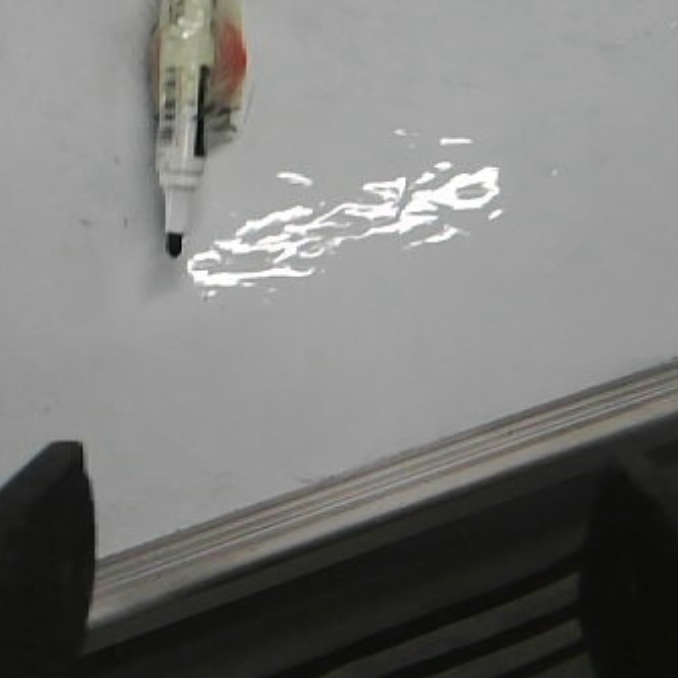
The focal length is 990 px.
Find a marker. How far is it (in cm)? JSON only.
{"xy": [186, 23], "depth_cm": 28.8}
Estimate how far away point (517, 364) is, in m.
0.34
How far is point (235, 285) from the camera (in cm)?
31.8
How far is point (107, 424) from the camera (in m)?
0.31
